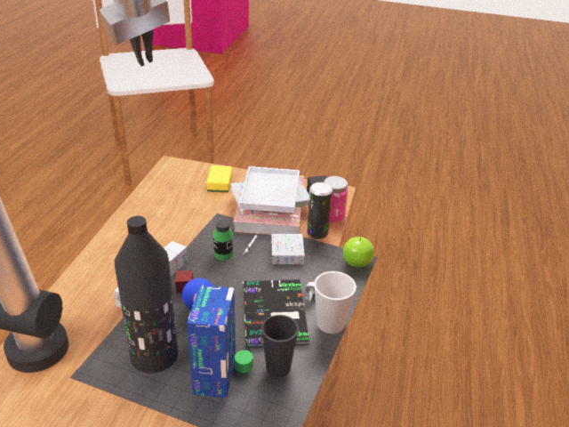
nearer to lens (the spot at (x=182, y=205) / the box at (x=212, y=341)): The box at (x=212, y=341).
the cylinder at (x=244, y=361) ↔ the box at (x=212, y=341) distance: 14.1 cm.
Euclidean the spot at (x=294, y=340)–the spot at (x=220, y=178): 65.8 cm.
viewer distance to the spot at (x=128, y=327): 104.2 cm.
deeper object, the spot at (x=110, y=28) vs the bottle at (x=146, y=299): The spot at (x=110, y=28).
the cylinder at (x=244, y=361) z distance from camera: 109.3 cm.
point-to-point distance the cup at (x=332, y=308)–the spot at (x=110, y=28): 69.5 cm.
